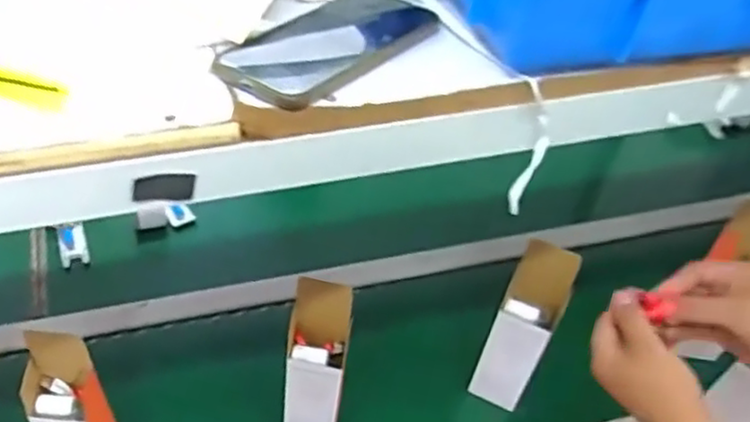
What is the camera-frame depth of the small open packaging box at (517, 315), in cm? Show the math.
Opposite edges: (559, 247), (491, 403)
True size across the view ~ 21.1 cm
Apparent size = sqrt((559 - 491)**2 + (403 - 247)**2) = 170 px
Focal length ~ 690 px
Distance from the camera = focal length * true size / apparent size = 690 * 21.1 / 170 = 85.6 cm
